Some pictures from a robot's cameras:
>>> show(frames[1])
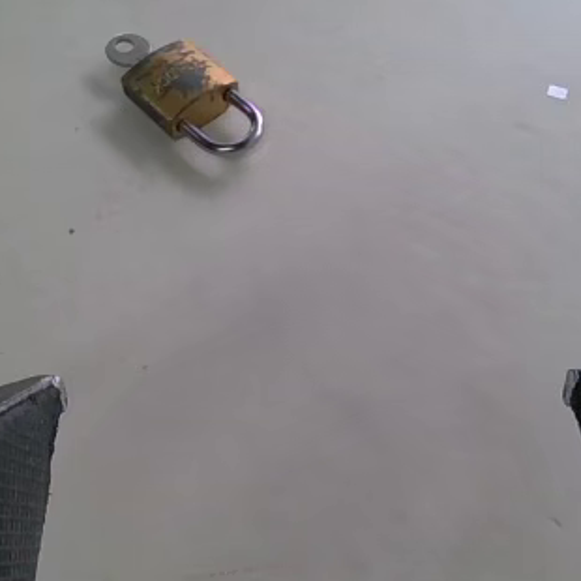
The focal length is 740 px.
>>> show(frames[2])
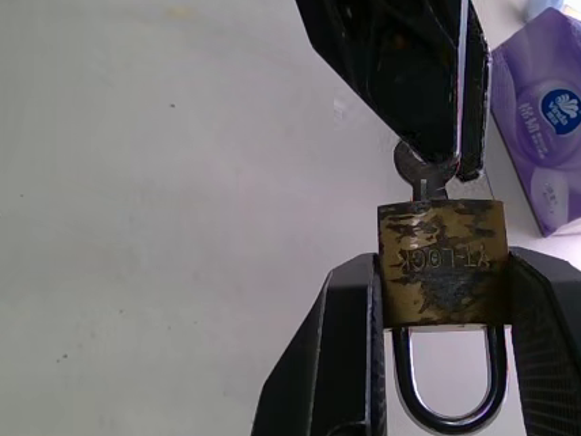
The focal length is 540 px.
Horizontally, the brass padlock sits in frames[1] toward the left.
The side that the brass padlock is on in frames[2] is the right.
